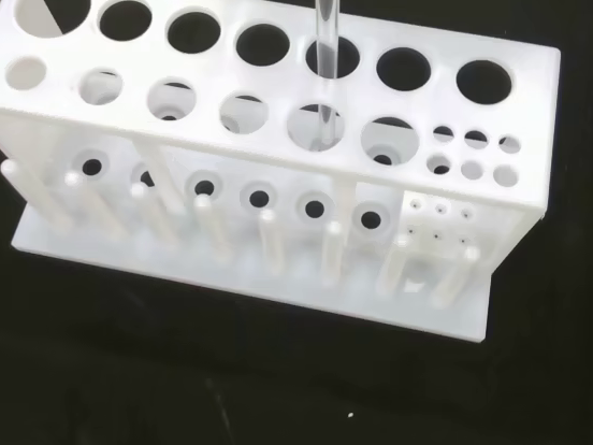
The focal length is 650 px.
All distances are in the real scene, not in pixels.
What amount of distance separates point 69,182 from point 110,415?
0.353 ft

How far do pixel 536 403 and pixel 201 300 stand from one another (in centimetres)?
16.1

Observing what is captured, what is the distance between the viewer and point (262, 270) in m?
0.315

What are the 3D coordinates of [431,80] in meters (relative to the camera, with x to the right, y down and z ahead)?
(0.052, -0.055, 0.255)

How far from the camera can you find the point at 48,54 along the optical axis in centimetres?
26.2

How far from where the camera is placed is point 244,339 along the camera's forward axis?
308mm

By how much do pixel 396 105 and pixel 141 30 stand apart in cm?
18.5

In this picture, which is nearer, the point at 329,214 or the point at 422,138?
the point at 422,138

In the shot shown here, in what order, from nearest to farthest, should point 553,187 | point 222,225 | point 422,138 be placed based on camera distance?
point 422,138 → point 222,225 → point 553,187

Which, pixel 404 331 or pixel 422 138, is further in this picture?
pixel 404 331

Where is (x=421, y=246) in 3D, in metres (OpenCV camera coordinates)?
(0.059, 0.011, 0.306)

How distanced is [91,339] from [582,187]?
253 millimetres

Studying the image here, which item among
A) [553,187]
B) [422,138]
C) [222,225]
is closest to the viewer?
[422,138]

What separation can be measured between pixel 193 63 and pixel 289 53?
0.038 meters

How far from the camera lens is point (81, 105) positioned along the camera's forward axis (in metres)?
0.253

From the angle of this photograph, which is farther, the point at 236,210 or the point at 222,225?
the point at 236,210

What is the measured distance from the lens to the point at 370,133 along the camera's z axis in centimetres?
34.0

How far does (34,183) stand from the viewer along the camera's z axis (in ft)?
0.916

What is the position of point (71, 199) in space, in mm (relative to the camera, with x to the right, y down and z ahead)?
(-110, -11, 324)

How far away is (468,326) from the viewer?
0.994 feet

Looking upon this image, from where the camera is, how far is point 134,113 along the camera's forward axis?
0.826 feet

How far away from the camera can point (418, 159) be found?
242 millimetres

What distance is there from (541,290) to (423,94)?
12.4 cm
